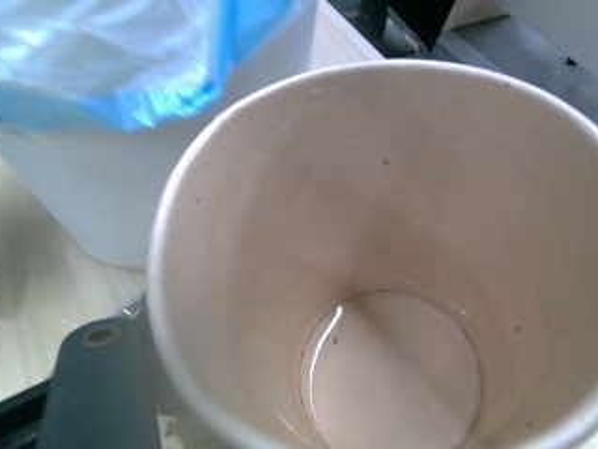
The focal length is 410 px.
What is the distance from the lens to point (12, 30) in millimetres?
149

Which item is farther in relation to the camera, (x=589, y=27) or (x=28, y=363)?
(x=589, y=27)

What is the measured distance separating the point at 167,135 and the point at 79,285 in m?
0.18

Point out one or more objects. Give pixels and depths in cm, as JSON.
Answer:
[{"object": "bin", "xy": [131, 152], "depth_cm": 21.6}]

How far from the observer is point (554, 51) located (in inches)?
71.59

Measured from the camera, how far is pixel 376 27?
1661mm

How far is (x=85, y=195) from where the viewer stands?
249 mm

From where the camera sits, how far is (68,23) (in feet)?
0.48

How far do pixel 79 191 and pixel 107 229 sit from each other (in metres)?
0.04

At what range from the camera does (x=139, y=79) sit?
164 mm

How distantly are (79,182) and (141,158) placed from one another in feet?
0.15

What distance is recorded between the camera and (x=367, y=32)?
5.567 feet

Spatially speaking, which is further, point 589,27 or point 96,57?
point 589,27

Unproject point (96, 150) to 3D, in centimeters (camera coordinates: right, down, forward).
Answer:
(-10.0, -3.7, 21.2)

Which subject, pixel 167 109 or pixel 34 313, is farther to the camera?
pixel 34 313

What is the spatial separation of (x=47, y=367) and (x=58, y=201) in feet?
0.39

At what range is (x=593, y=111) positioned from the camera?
62.89 inches

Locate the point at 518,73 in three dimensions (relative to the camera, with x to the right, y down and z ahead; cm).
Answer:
(97.2, -66.7, 170.4)
